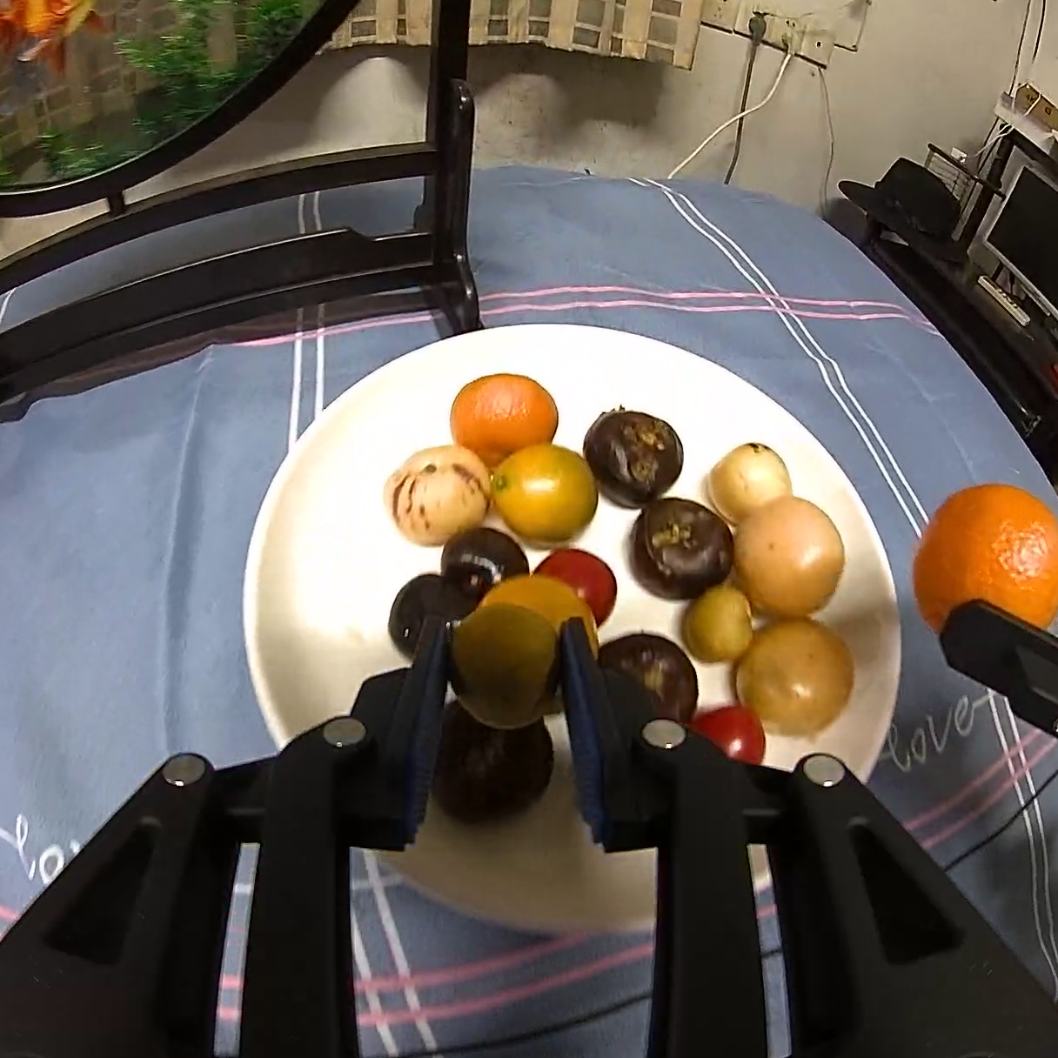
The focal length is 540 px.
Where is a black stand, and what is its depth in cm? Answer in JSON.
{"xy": [77, 345], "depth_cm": 22.9}
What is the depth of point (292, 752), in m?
0.071
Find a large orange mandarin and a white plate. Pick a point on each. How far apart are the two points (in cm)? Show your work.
Large orange mandarin: at (498, 416), depth ~ 20.4 cm
White plate: at (329, 561), depth ~ 19.3 cm
Gap in the image plane ~ 8.4 cm
Depth gap = 20.4 - 19.3 = 1.1 cm
Straight-line distance = sqrt(gap in the image plane**2 + depth gap**2) = sqrt(8.4**2 + 1.1**2) = 8.5 cm
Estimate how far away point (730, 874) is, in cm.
4.8
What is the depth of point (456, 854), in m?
0.131
